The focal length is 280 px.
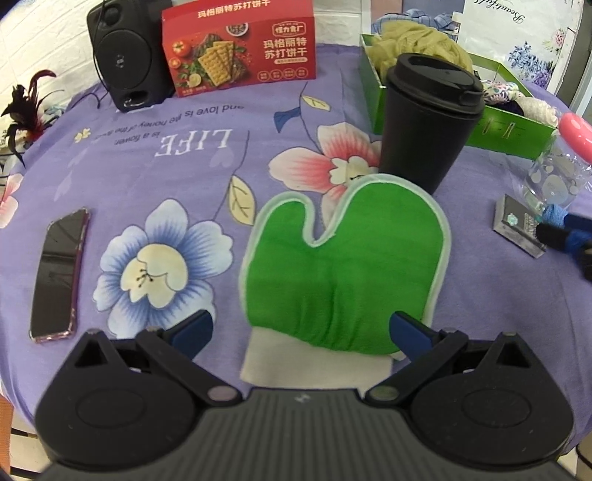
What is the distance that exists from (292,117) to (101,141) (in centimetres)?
30.6

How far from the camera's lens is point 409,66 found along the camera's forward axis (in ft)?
0.531

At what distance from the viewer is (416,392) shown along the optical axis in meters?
0.061

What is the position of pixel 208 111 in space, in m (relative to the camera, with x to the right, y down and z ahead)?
(-0.133, -0.184, 0.330)

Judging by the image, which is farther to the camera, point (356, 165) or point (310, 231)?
point (356, 165)

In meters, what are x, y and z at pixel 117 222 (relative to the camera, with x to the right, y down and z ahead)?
(-0.197, -0.025, 0.239)

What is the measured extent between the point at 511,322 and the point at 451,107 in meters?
0.177

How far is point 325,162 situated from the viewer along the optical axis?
0.890 feet

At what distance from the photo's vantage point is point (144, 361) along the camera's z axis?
0.080m

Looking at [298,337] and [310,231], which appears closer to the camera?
[298,337]

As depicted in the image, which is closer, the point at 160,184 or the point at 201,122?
the point at 160,184

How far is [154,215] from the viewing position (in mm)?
240

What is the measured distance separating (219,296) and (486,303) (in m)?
0.213

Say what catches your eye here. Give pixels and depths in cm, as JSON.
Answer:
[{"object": "black cup", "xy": [426, 122], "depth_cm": 17.6}, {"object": "green mitt", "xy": [346, 266], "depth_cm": 19.4}]

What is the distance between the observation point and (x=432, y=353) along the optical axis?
0.250 feet

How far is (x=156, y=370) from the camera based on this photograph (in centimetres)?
7.2

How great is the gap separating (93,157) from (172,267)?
272mm

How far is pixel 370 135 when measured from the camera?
29.8 centimetres
